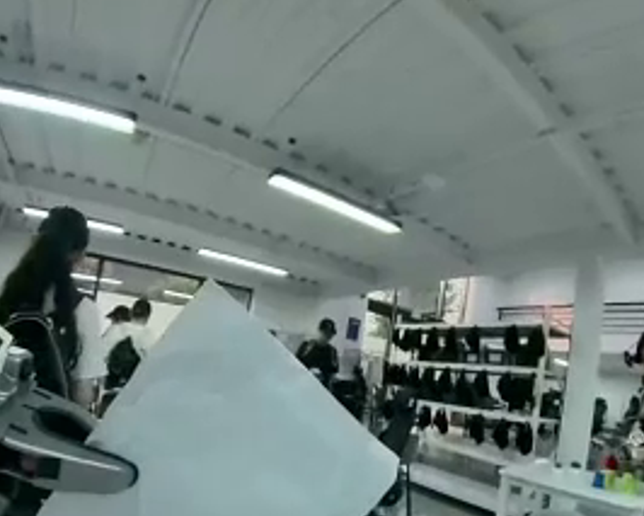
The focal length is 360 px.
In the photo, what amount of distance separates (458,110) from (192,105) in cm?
181.5

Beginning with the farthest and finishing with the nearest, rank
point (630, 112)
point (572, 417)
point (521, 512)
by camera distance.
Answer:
point (572, 417) → point (521, 512) → point (630, 112)

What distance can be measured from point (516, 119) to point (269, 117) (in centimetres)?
165.4

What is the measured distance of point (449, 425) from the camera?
320.5cm

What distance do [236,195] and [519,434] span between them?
3575 mm

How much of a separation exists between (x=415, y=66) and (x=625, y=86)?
3.698 ft

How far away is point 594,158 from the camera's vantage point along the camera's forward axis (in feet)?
6.969

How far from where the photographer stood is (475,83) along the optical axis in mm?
1995

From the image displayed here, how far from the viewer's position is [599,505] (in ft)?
3.343

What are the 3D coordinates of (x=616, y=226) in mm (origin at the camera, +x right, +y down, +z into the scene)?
(2298, -427, 2430)

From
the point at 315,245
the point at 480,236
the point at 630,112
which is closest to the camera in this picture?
the point at 630,112

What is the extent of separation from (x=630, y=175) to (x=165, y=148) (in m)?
3.691

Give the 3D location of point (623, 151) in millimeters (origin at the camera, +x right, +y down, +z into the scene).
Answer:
(1846, -857, 1945)

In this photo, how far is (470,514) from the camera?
247.7cm

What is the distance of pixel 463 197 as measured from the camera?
10.368ft

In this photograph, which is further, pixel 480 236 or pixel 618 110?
pixel 480 236

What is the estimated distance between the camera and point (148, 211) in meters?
4.374

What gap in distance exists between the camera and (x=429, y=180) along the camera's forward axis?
257.1cm

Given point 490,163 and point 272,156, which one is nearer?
point 490,163

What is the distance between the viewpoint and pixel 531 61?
5.613 feet

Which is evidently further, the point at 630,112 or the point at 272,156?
the point at 272,156

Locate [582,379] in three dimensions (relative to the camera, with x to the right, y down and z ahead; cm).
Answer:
(221.6, 94.3, 249.4)

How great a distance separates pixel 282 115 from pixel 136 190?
2.315 meters
